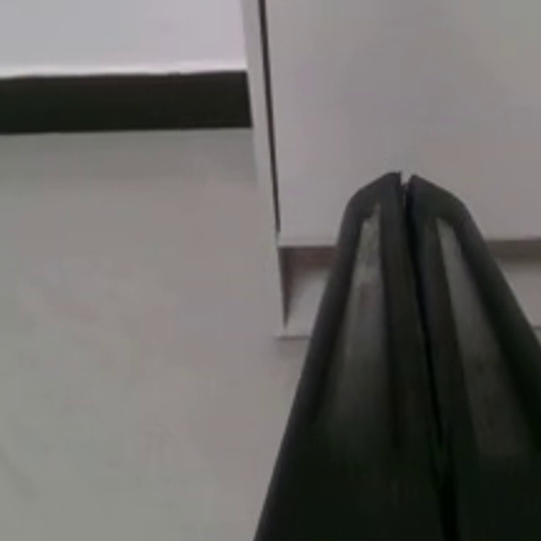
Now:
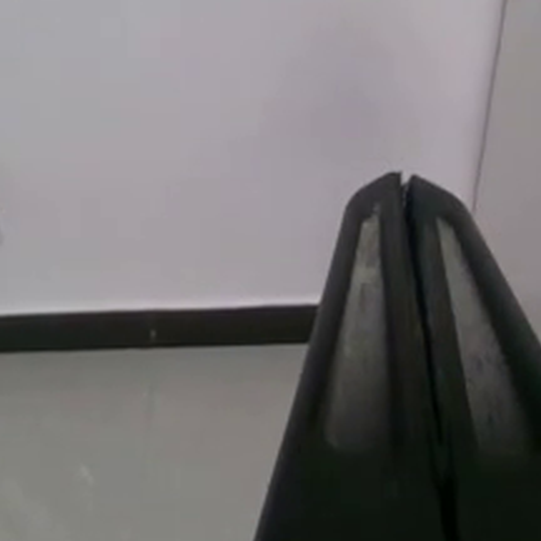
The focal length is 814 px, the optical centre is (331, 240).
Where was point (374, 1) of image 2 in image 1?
out of view
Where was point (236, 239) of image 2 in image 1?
out of view
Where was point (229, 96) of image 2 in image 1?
out of view
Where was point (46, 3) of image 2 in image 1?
out of view
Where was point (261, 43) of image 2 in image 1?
out of view
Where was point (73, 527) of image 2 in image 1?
out of view
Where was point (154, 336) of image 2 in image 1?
out of view
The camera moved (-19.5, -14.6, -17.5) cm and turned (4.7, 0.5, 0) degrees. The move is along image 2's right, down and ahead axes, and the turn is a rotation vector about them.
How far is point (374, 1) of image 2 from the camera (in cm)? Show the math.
Same point in image 1: out of view, so can't triangulate
Depth by eye ≈ 62.2 cm
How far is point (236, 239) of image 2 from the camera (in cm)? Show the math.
Same point in image 1: out of view, so can't triangulate
Depth by eye ≈ 78.0 cm
